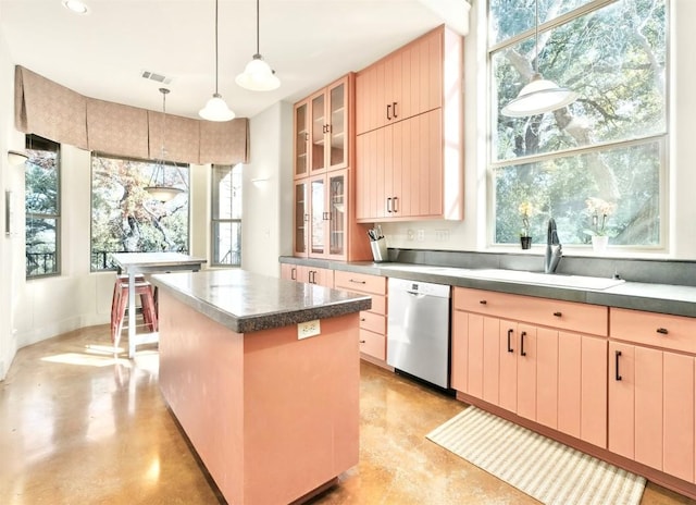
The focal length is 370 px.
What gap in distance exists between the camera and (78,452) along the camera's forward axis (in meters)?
1.99

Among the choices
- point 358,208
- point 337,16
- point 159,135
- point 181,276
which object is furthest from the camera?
point 159,135

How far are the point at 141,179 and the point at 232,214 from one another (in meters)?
1.31

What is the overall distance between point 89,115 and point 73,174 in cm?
74

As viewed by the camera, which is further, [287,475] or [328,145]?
[328,145]

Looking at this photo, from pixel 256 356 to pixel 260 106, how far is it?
161 inches

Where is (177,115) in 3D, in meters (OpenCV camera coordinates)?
(-2.31, -1.85, 4.99)

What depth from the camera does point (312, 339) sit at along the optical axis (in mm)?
1548

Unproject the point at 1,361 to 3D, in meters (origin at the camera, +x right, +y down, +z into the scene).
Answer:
(-2.78, 0.88, 2.96)

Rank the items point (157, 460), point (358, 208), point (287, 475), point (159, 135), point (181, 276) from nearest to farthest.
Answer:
point (287, 475), point (157, 460), point (181, 276), point (358, 208), point (159, 135)

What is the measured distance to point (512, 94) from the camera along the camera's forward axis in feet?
9.70

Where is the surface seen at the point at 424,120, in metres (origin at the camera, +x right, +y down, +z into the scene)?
(0.64, -1.10, 3.07)

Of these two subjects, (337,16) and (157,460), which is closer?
(157,460)

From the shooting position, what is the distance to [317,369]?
61.7 inches

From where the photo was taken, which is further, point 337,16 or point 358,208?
point 358,208

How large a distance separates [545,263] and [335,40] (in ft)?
8.05

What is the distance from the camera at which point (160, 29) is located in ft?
9.69

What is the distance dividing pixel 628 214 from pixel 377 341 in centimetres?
201

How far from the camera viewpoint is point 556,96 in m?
2.04

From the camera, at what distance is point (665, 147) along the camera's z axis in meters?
2.20

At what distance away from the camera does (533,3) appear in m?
2.85

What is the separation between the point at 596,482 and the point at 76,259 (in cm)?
541

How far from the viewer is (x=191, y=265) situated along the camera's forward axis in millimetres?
3697
